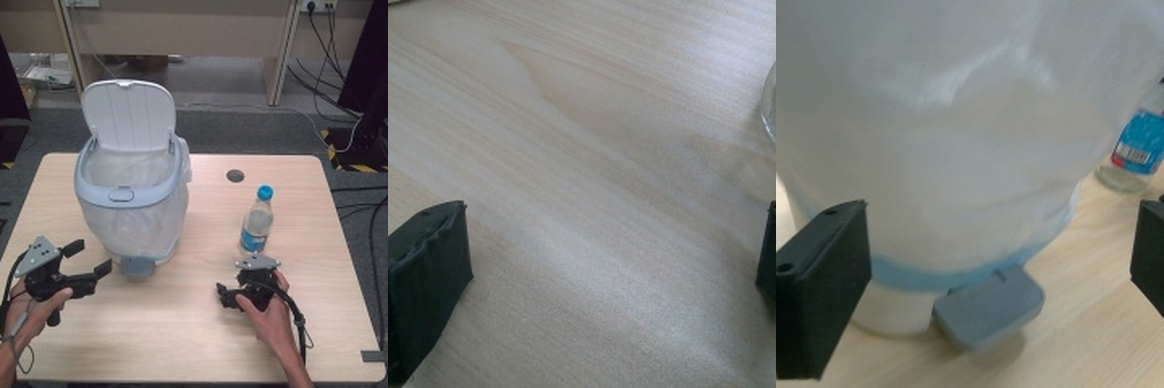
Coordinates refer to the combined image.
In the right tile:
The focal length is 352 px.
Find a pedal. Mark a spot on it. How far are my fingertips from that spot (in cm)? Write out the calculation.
Where the fingertips would meet: at (1003, 217), depth ≈ 11.4 cm
Pedal: at (988, 306), depth ≈ 21.4 cm
Ahead = object depth − fingertip depth = 21.4 − 11.4 = 10.0 cm
Right of the fingertips ≈ 0.0 cm
Down from the fingertips ≈ 6.1 cm
Total distance = √(ahead² + right² + down²) = √(10.0² + 0.0² + 6.1²) = 11.7 cm
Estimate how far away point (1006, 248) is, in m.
0.199
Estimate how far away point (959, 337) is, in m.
0.196
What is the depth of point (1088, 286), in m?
0.284
